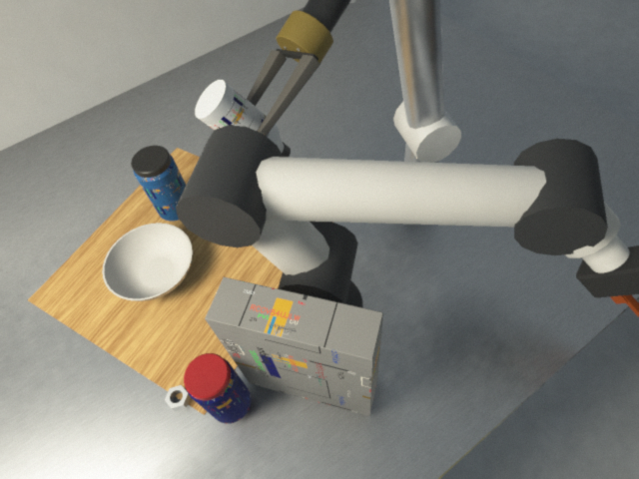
The nut seen at 173,393 is how far from the camera?
a. 734mm
b. 491mm
a

distance the box seen at 300,343 and the jar seen at 217,388
a. 160mm
b. 77mm
a

how far away is the jar seen at 217,388 from the camera in this shot
a. 600mm
b. 405mm
a

